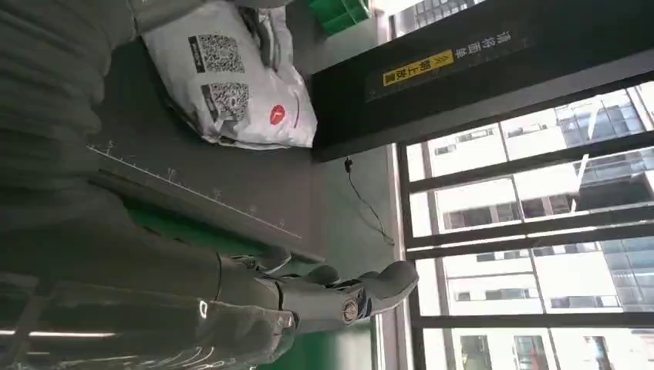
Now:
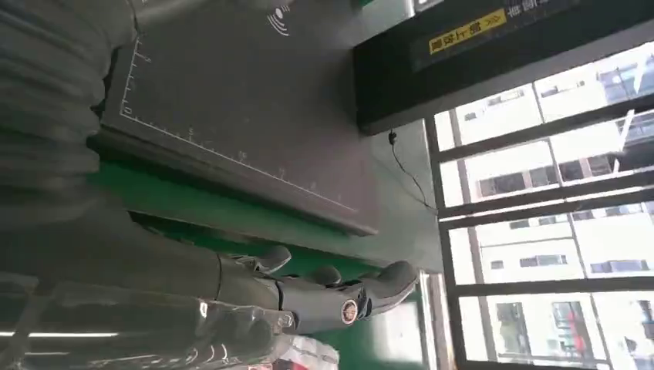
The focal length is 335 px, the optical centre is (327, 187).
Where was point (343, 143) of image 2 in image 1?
[293, 168]
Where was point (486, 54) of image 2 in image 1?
[433, 90]
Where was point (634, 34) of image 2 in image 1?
[562, 83]
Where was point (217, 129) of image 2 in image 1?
[142, 145]
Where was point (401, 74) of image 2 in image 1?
[355, 104]
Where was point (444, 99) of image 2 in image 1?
[394, 131]
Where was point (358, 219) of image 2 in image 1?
[303, 247]
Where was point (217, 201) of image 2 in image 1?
[139, 221]
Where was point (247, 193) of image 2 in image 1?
[174, 215]
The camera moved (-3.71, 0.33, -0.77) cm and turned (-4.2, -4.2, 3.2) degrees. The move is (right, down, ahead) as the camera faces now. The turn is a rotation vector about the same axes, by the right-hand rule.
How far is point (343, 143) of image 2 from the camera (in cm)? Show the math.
Same point in image 1: (293, 168)
Lens distortion: small
With the camera's turn undone = (293, 168) rotated by (4.2, 4.2, -3.2) degrees = (316, 145)
Shift in x = 316 - 343 = -27 px
Pixels from centre = 316 - 327 = -11 px
Depth = (focal length * move right - pixels from centre * move ahead) / shift = (335 * (-3.71) - (-11) * (-0.77)) / (-27) = (-1242.85 - 8.47) / (-27) = -1251.32 / (-27) = 46.3 cm
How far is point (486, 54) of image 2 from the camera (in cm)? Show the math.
Same point in image 1: (433, 90)
Lens distortion: small
With the camera's turn undone = (433, 90) rotated by (4.2, 4.2, -3.2) degrees = (457, 53)
Shift in x = 457 - 486 = -29 px
Pixels from centre = 457 - 327 = 130 px
Depth = (focal length * move right - pixels from centre * move ahead) / shift = (335 * (-3.71) - 130 * (-0.77)) / (-29) = (-1242.85 - (-100.1)) / (-29) = -1142.75 / (-29) = 39.4 cm
